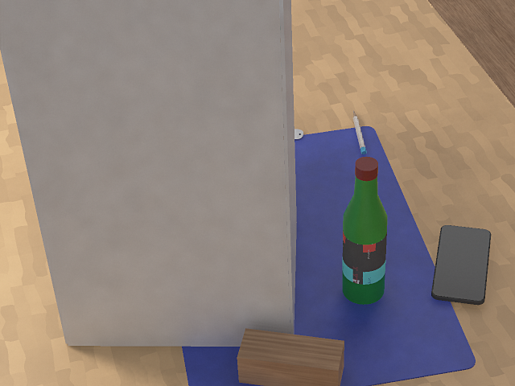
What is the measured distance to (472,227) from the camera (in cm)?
169.3

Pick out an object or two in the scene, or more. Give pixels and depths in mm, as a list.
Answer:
- pencil [359, 133]: 1882 mm
- block [290, 359]: 1455 mm

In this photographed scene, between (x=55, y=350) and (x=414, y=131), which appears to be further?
(x=414, y=131)

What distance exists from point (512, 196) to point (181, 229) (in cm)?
60.8

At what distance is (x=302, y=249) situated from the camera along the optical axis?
168.4 cm

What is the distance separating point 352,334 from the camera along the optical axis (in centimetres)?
155.1

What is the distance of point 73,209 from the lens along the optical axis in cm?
139.2

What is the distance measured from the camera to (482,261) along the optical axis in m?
1.637

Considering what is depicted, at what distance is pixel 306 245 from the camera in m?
1.691

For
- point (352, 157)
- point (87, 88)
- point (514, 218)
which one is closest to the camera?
point (87, 88)

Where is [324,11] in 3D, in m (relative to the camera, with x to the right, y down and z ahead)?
(0.131, -0.354, 2.203)

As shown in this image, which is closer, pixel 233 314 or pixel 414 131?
pixel 233 314

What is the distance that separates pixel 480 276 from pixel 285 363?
34.3 cm

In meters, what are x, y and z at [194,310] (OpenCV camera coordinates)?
(-0.084, 0.156, 1.499)

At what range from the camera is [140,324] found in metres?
1.522

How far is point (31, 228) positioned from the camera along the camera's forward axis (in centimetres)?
174.9

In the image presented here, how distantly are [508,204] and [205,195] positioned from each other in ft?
1.929

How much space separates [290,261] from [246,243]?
0.211 feet
